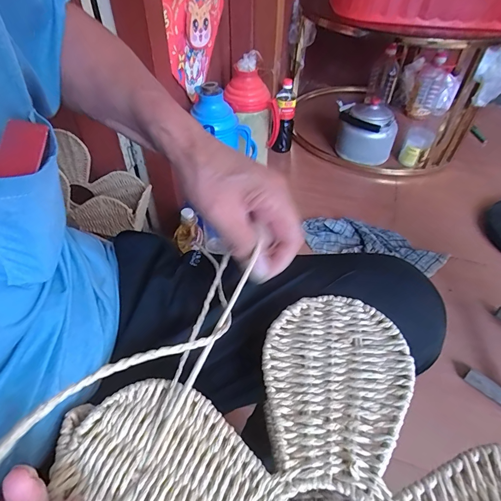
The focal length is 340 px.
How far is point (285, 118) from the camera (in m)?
1.29
